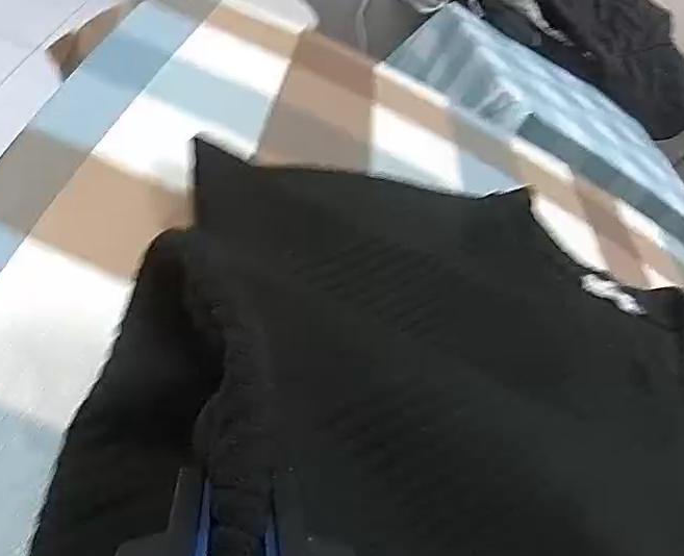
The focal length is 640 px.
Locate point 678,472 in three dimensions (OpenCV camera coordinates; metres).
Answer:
(0.179, 0.095, 0.287)

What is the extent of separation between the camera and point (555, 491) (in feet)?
0.720

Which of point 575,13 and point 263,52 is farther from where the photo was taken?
point 575,13

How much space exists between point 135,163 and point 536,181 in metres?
0.333

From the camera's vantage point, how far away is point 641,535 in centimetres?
23.4

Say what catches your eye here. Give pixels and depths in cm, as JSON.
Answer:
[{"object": "checked tabletop", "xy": [4, 333], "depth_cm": 18.9}]

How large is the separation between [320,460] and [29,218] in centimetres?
14.6

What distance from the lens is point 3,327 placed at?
190 millimetres

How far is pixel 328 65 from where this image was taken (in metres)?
0.455

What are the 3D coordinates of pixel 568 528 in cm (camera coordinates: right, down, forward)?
(8.7, 8.9, 21.2)

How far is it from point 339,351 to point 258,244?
0.191ft

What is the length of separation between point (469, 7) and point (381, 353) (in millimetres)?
1524

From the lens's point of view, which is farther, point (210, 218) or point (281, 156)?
point (281, 156)

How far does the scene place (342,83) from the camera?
1.440 ft

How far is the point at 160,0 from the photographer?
1.371 feet

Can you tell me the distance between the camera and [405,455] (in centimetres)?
20.0

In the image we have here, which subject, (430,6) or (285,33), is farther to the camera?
(430,6)

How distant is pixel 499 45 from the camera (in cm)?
135.7
